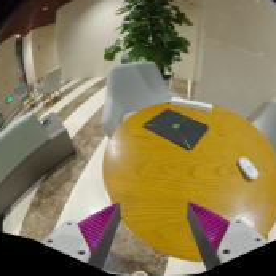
Input: For this image, determine the depth of the dark grey mouse mat at 176,128.
(a) 321 millimeters
(b) 601 millimeters
Output: b
Input: For this image, determine the depth of the small white mouse at 248,168.
(a) 177 millimeters
(b) 122 millimeters
(c) 376 millimeters
(d) 258 millimeters
Output: c
Input: Estimate, in the real 3D scene, the distance from the surface at 169,186 to the round wooden table at 168,174.
(a) 42 millimeters
(b) 21 millimeters
(c) 85 millimeters
(d) 10 millimeters
Output: a
Input: Between the small white mouse at 248,168 and the surface at 230,91, what's the distance?
(a) 892 millimeters
(b) 1294 millimeters
(c) 1877 millimeters
Output: a
Input: depth of the round wooden table at 168,174
(a) 43 millimeters
(b) 92 millimeters
(c) 199 millimeters
(d) 426 millimeters
Output: d
Input: I need to know which of the surface at 230,91 and the floor at 64,190 is farther from the camera.
(a) the floor at 64,190
(b) the surface at 230,91
Output: a
Input: Guess how far the surface at 128,111 is from the lens.
(a) 933 millimeters
(b) 1314 millimeters
(c) 662 millimeters
Output: b
